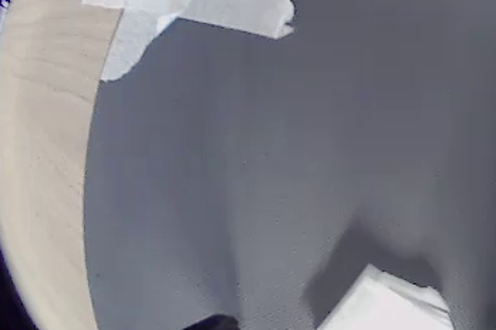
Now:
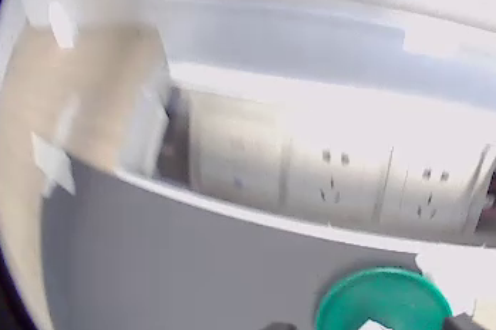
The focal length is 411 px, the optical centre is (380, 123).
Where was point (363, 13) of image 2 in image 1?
out of view
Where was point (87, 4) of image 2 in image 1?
out of view
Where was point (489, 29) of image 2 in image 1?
out of view
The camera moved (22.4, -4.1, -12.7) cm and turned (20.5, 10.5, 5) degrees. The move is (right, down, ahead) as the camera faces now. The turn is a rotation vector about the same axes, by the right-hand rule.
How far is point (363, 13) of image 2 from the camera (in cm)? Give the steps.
In image 1: out of view, so can't triangulate
Depth by eye ≈ 22.4 cm
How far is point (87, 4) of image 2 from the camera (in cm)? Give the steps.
In image 1: out of view, so can't triangulate
Depth by eye ≈ 24.8 cm
